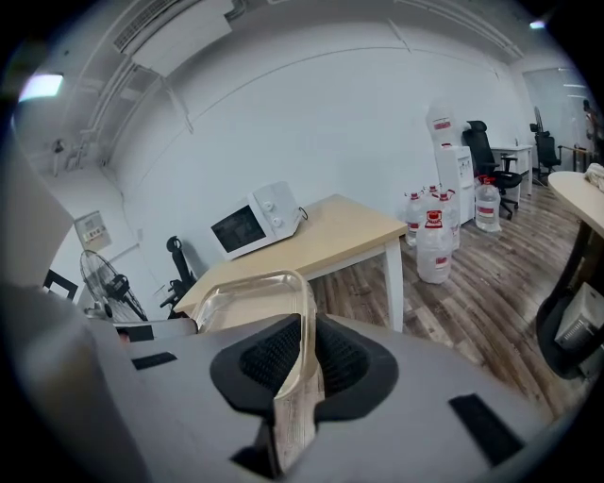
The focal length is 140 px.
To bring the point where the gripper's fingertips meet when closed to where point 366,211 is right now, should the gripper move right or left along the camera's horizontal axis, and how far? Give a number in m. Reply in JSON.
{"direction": "right", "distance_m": 0.272}

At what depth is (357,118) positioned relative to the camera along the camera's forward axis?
1075mm

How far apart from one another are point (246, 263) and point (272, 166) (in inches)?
41.93

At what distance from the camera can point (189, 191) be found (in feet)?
4.46

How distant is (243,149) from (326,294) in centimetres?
165.9

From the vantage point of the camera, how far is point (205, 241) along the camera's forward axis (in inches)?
63.34

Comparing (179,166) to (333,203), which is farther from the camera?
(179,166)

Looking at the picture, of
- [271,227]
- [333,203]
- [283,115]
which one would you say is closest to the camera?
[271,227]

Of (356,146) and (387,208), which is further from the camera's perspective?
(387,208)

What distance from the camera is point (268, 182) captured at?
1341mm

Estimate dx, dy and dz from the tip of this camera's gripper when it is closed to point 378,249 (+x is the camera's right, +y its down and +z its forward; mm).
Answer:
(235, -32, 304)

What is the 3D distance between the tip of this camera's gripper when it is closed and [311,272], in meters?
0.31

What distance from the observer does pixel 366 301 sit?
1.08 metres

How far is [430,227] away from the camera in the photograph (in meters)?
0.74

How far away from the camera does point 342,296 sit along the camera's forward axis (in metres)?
1.24

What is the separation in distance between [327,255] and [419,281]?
1093mm

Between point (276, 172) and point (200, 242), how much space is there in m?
1.31

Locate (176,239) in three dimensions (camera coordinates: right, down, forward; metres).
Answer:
(-1.579, -0.045, 1.431)

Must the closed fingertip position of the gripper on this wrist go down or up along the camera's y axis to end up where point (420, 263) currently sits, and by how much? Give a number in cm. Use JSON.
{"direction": "down", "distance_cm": 11.3}

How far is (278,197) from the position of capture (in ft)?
2.01

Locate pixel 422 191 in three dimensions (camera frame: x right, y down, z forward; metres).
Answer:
(1.233, -0.542, 1.204)

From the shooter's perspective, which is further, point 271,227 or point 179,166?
point 179,166

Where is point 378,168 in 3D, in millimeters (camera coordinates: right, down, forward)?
(750, -751, 1257)

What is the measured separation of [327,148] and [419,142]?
41.35 inches

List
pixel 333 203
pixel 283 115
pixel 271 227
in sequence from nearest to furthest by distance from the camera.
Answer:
pixel 271 227 < pixel 333 203 < pixel 283 115

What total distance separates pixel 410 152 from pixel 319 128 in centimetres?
98.3

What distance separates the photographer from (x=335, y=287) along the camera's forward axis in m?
1.39
